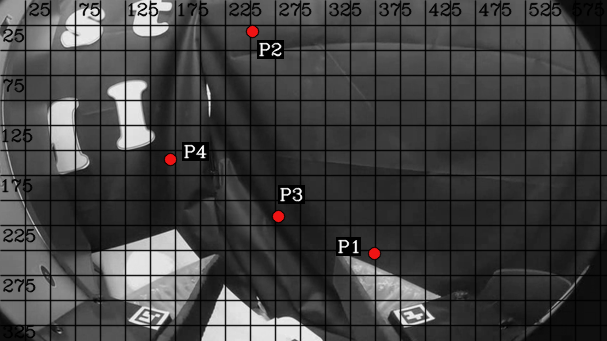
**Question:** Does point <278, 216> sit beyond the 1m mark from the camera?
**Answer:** no

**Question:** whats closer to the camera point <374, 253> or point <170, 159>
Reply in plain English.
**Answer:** Point <374, 253>.

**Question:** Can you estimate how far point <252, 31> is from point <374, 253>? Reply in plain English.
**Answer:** It's about 0.899m.

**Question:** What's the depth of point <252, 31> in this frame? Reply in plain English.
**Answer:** Estimated at 0.608m.

